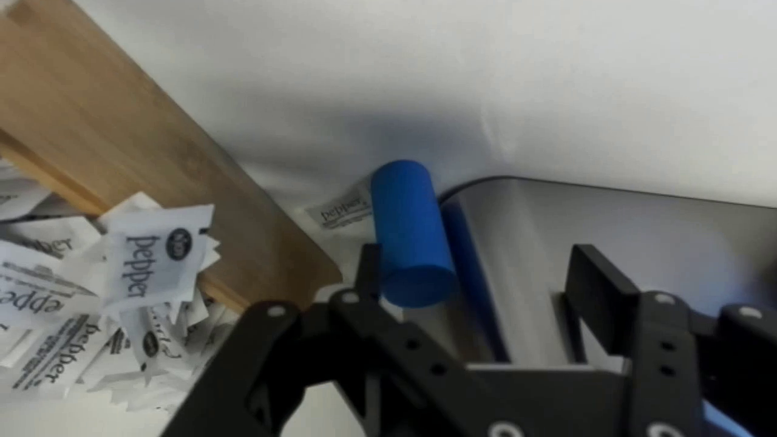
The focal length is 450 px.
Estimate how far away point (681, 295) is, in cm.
18.9
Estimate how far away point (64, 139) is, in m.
0.117
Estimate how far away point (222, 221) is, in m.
0.168
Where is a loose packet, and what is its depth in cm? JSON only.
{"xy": [341, 212], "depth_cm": 22.4}
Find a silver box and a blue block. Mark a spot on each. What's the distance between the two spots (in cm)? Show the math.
Silver box: pixel (655, 224), depth ≈ 21.9 cm
Blue block: pixel (409, 230), depth ≈ 17.4 cm
Difference across the image ≈ 12.3 cm
Depth difference = 21.9 - 17.4 = 4.5 cm
Distance = √(difference across the image² + depth difference²) = √(12.3² + 4.5²) = 13.1 cm
